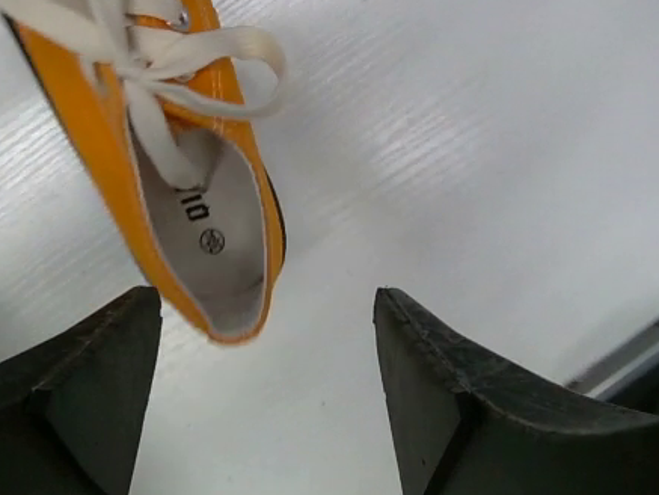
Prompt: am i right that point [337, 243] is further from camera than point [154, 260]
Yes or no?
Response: Yes

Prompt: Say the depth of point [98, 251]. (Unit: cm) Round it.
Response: 27

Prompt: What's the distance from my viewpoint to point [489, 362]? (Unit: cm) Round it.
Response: 10

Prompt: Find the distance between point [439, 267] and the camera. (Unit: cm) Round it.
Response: 31

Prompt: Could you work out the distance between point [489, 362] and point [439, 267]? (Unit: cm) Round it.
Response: 21

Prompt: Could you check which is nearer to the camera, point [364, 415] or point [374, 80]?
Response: point [374, 80]

